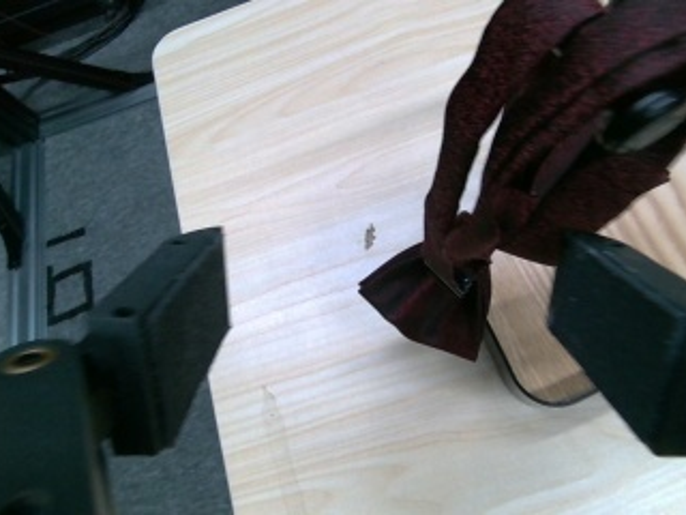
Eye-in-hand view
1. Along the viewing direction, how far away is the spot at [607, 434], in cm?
Its depth is about 21.6cm.
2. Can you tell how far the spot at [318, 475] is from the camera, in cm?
Estimated at 23.5cm.
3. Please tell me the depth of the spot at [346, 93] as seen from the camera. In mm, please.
313mm or so.
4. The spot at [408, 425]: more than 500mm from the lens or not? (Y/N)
N.
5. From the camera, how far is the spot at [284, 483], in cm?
Roughly 23.6cm.
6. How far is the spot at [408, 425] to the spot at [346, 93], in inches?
Best guess: 8.4in.
